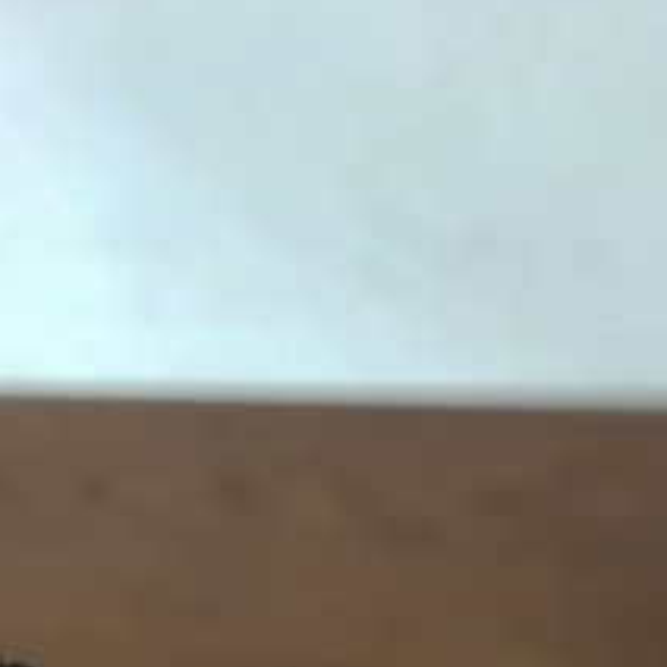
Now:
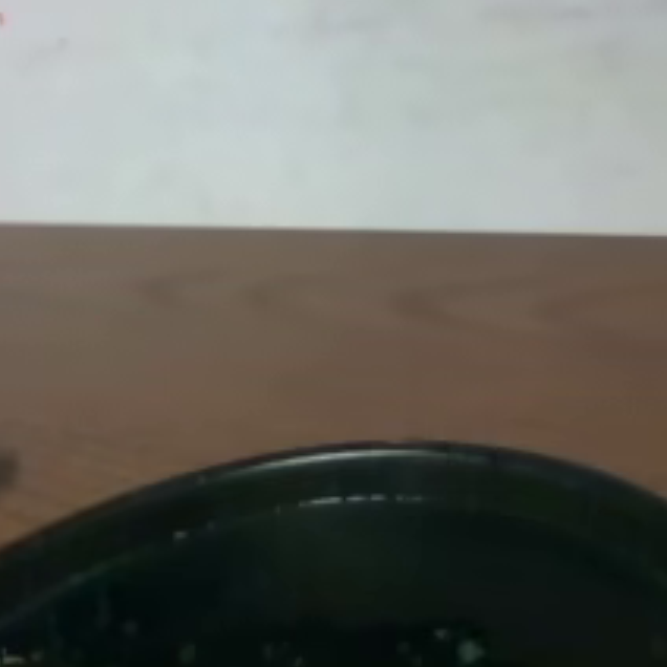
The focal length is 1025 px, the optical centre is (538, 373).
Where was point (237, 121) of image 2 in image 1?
[22, 312]
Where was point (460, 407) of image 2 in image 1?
[288, 615]
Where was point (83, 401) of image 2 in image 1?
out of view
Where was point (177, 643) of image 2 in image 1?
out of view
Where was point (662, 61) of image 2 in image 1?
[409, 281]
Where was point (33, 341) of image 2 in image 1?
out of view
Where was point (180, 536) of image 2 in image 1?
out of view
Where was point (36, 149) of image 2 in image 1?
out of view
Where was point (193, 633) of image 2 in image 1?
out of view
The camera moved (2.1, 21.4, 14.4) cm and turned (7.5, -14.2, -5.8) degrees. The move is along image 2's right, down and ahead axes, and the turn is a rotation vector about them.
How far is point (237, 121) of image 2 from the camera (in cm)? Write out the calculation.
In image 1: (22, 312)
Lens distortion: small
Without the rotation = (22, 312) rotated by (-7.5, 14.2, 5.8) degrees = (312, 411)
Parallax in y = 411 - 121 = 290 px
Pixels from centre = 411 - 373 = 38 px
Depth = (focal length × move down - pixels from centre × move ahead) / parallax = (1025 × 21.4 - 38 × 14.4) / 290 = (21935 - 547.2) / 290 = 21387.8 / 290 = 73.8 cm
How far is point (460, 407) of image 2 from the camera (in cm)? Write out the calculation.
In image 1: (288, 615)
Lens distortion: small
Without the rotation = (288, 615) rotated by (-7.5, 14.2, 5.8) degrees = (512, 738)
Parallax in y = 738 - 407 = 331 px
Pixels from centre = 738 - 373 = 365 px
Depth = (focal length × move down - pixels from centre × move ahead) / parallax = (1025 × 21.4 - 365 × 14.4) / 331 = (21935 - 5256) / 331 = 16679 / 331 = 50.4 cm
